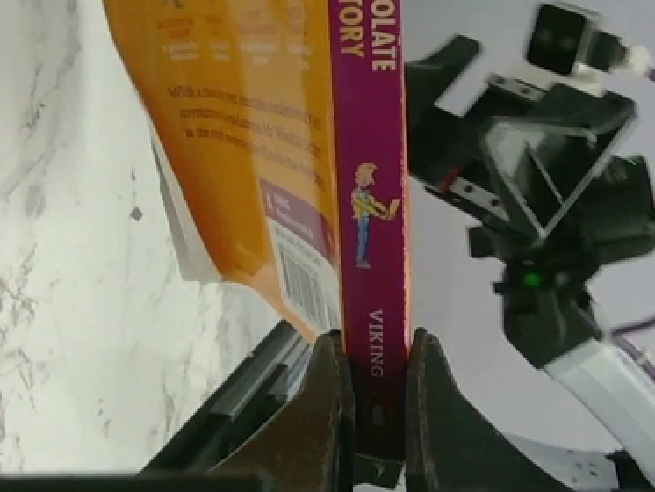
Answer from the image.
**Question:** Work out how far the surface at (74, 354) is from the camera's viewpoint. Give it in centimeters. Number only.
**Answer:** 31.0

**Question:** Tell me whether the surface at (267, 401) is closer to the camera than the surface at (594, 271). (yes/no)
**Answer:** No.

**Question:** How far apart, point to point, are the surface at (594, 271) and the surface at (267, 401), in centimeters? Number only.
**Answer:** 32.4

**Question:** Which is the closer of the two, the surface at (554, 329) or the surface at (129, 420)?
**Answer:** surface at (129, 420)

